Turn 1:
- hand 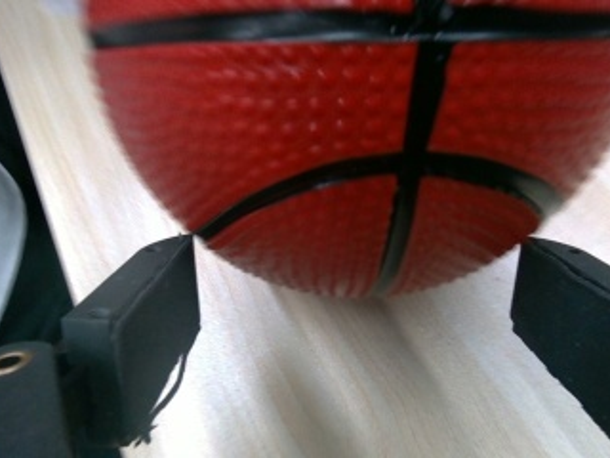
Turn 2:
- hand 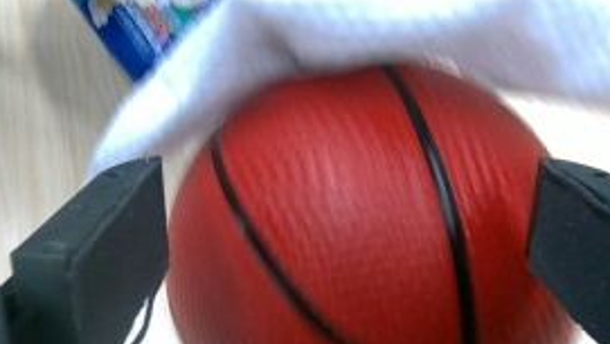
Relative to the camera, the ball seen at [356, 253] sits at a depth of 10.4cm.
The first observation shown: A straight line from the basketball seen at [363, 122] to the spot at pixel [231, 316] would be 10.2cm long.
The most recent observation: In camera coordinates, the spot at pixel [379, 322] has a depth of 10.8cm.
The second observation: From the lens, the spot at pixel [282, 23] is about 11.0cm away.
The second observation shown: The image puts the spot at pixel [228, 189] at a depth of 11.8cm.
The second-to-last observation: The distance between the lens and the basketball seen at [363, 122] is 6.1cm.
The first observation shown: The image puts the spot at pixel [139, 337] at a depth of 6.8cm.
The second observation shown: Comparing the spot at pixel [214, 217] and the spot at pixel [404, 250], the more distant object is the spot at pixel [214, 217].
